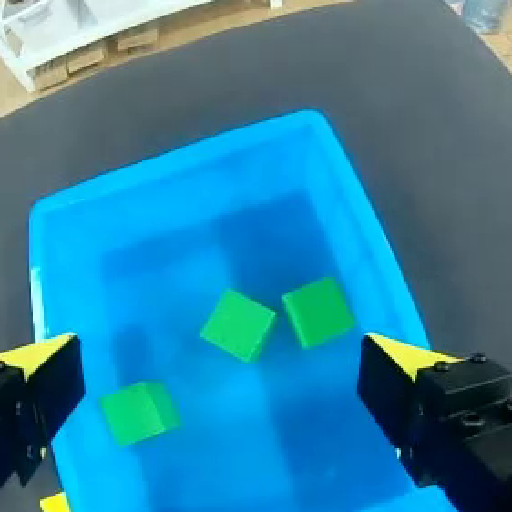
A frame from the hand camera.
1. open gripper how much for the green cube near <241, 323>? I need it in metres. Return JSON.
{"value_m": 0.031}
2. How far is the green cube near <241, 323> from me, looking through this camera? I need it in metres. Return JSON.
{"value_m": 0.190}
